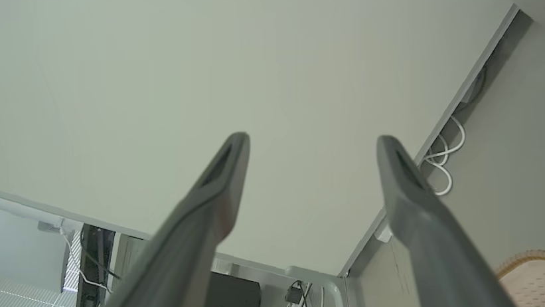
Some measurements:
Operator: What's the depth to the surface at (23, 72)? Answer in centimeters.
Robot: 74
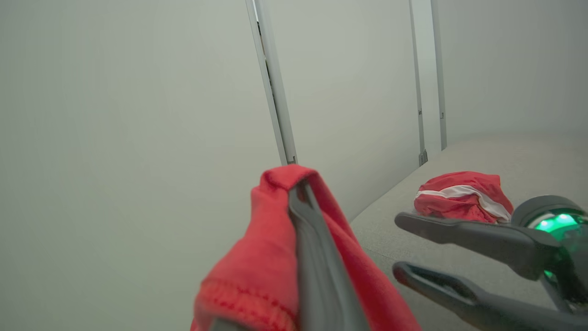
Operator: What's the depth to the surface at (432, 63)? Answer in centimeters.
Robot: 110
